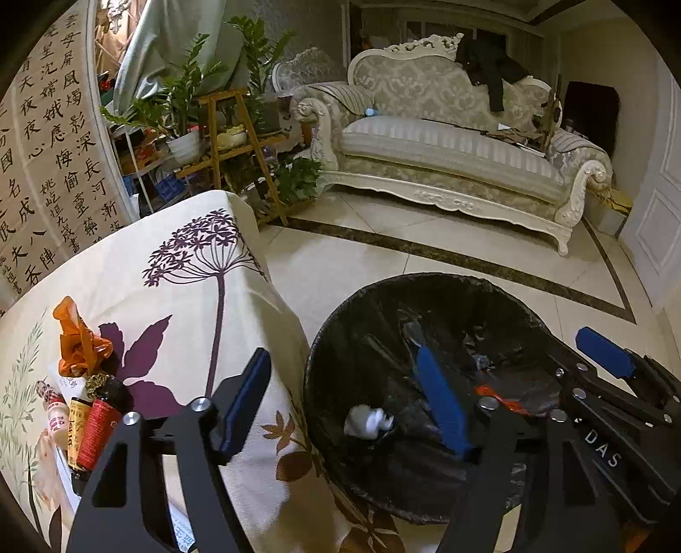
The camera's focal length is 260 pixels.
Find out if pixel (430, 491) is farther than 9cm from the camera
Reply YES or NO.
YES.
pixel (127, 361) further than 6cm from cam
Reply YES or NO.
YES.
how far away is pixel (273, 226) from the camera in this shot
The camera depth at pixel (273, 226) is 136.8cm.
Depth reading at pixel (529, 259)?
The distance from the camera to pixel (529, 259) is 113.7cm.
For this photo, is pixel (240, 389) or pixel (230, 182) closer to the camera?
The nearer to the camera, of pixel (240, 389) and pixel (230, 182), is pixel (240, 389).
